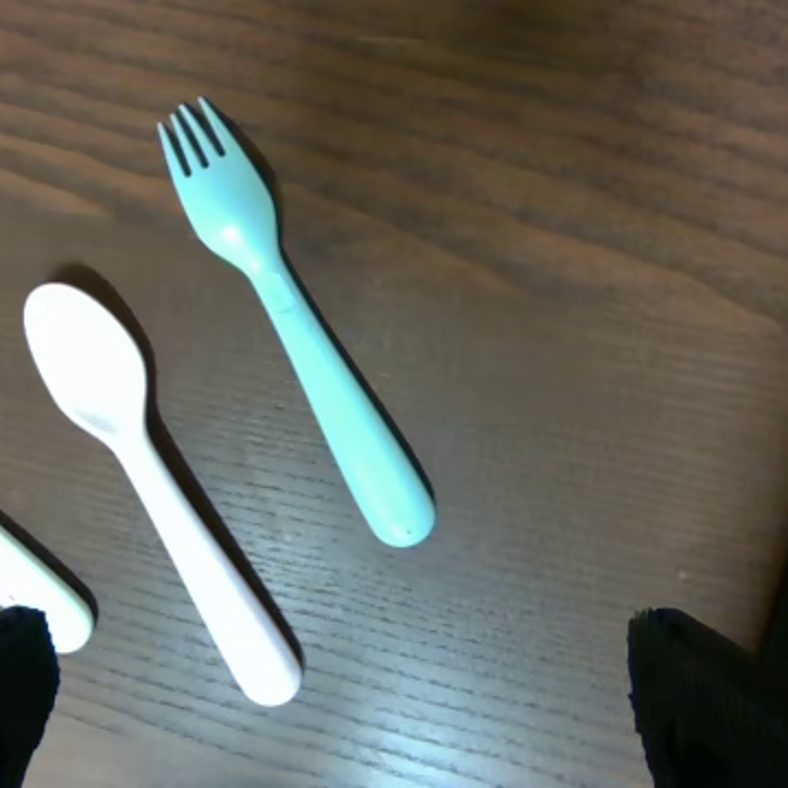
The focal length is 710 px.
- gripper cam: up or down to line up with the pale plastic fork at pixel x=228, y=206?
- Up
- i need the depth for the white spoon at pixel x=84, y=346
- 0.231 meters
- What's the lateral misalignment of the white spoon at pixel x=84, y=346 relative to the jaws?
- Left by 0.080 meters
- depth from camera for the pale plastic fork at pixel x=228, y=206
- 0.222 meters
